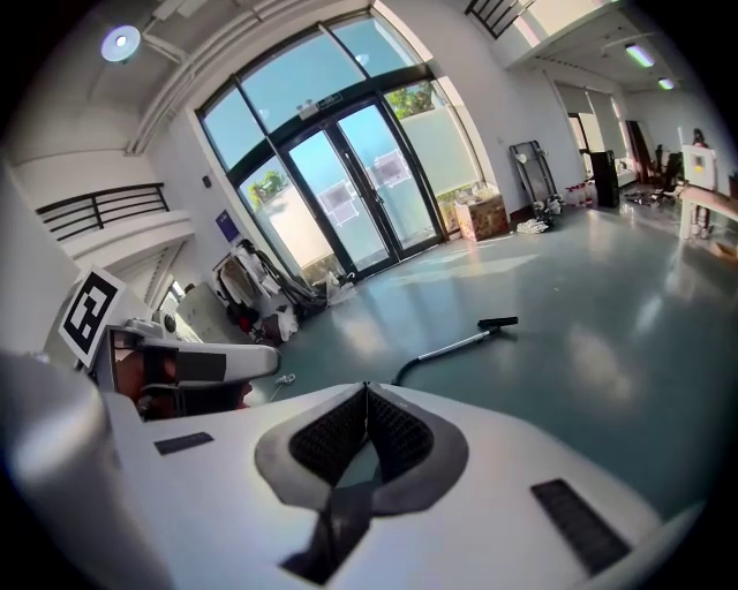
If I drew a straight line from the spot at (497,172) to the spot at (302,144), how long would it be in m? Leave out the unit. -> 3.30
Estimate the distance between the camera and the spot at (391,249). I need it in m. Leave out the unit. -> 3.12
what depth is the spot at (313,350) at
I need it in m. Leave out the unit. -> 2.09
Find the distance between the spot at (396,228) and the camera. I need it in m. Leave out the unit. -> 2.97
